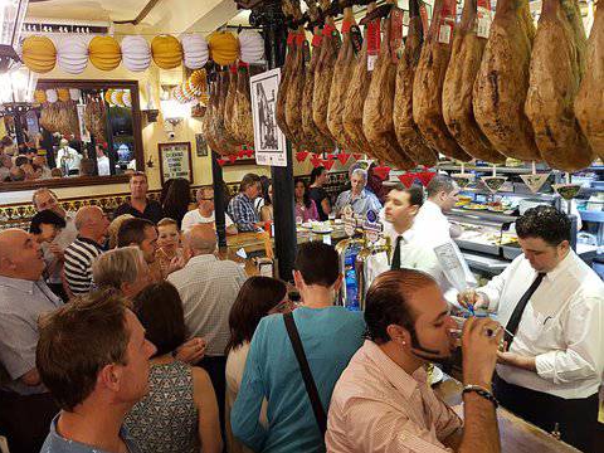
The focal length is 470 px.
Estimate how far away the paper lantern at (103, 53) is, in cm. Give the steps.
Opposite edges: (105, 35), (105, 71)
True span: about 27.8 cm
Apparent span = 71 - 35 = 36 px
Distance = focal length * true span / apparent span = 470 * 27.8 / 36 = 362.9 cm
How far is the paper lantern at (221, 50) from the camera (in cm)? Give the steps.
Opposite edges: (223, 31), (223, 66)
True span: about 27.2 cm
Apparent span = 66 - 31 = 35 px
Distance = focal length * true span / apparent span = 470 * 27.2 / 35 = 365.3 cm
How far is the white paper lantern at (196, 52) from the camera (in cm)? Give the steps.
Opposite edges: (194, 33), (194, 69)
True span: about 28.3 cm
Apparent span = 69 - 33 = 36 px
Distance = focal length * true span / apparent span = 470 * 28.3 / 36 = 369.5 cm
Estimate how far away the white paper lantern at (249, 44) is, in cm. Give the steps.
Opposite edges: (251, 29), (251, 64)
True span: about 27.5 cm
Apparent span = 64 - 29 = 35 px
Distance = focal length * true span / apparent span = 470 * 27.5 / 35 = 369.3 cm
